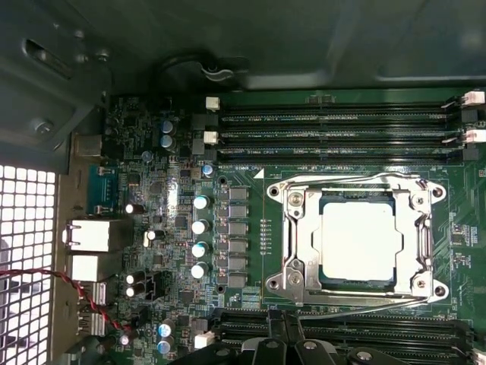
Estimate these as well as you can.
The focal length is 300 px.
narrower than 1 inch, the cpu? No.
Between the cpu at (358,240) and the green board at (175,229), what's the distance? 4.3 inches.
